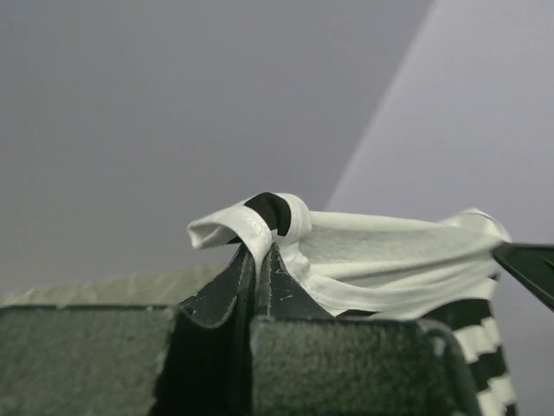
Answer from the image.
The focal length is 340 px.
distance from camera to the spot at pixel column 198, row 162 = 0.639 m.
farther from viewpoint the spot at pixel column 105, row 236 vs the spot at pixel column 389, row 154 = The spot at pixel column 389, row 154.
distance between the spot at pixel column 438, row 92 and the spot at pixel column 164, row 292 = 0.708 m.
the spot at pixel column 164, row 292 distance from viewpoint = 0.722 m.
